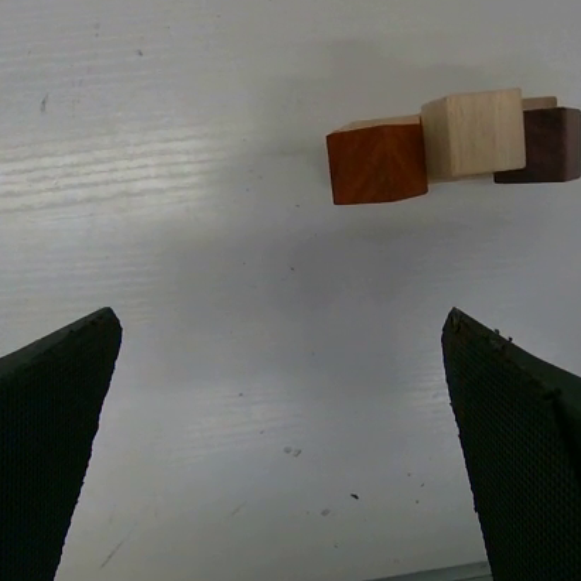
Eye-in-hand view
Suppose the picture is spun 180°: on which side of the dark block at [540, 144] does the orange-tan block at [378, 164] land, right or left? right
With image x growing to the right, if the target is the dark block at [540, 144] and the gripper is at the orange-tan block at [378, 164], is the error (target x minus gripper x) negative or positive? positive
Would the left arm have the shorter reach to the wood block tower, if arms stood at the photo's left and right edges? no
